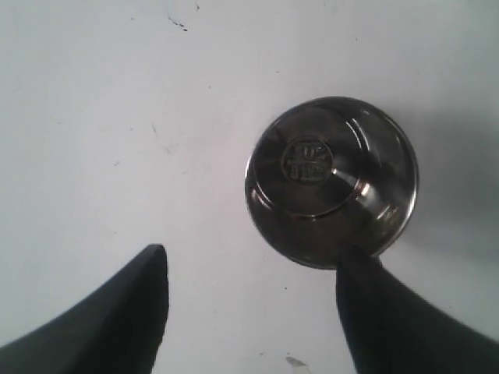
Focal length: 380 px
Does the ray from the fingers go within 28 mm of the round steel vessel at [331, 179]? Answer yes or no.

no

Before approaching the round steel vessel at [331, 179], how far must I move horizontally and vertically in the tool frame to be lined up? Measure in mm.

right: 53 mm and down: 23 mm

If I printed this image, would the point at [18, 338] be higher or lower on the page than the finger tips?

lower

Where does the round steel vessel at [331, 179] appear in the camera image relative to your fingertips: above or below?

above

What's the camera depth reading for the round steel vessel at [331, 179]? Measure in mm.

252 mm

